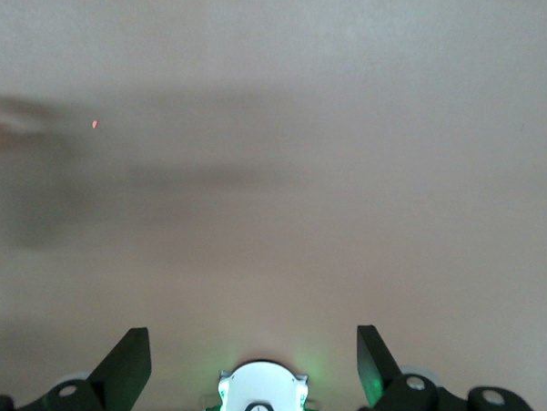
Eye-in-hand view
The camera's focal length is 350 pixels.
- In this photo, does the spot at pixel (190, 130) lie less than 0.7 m from the point the shot was taken from? Write 1 for yes and 0 for no.
- 1
- Kindly provide the distance between the spot at pixel (511, 301) and the spot at pixel (279, 237). Measure in metres.
- 0.444 m
- Who's farther from the camera here, the spot at pixel (189, 379) or the spot at pixel (511, 301)?
- The spot at pixel (189, 379), by depth.
- From where this photo was taken, how far away is the spot at pixel (279, 237)? Measure in metres.
- Approximately 0.608 m.
- depth of the spot at pixel (214, 169)
Measure in metres.
- Estimated at 0.566 m.
- Please estimate how far the spot at pixel (101, 124) lies from the spot at pixel (380, 257). Measure in metres.
- Just about 0.509 m.
- Give me the depth of the spot at pixel (380, 257). Measure in metres.
- I'd estimate 0.614 m.
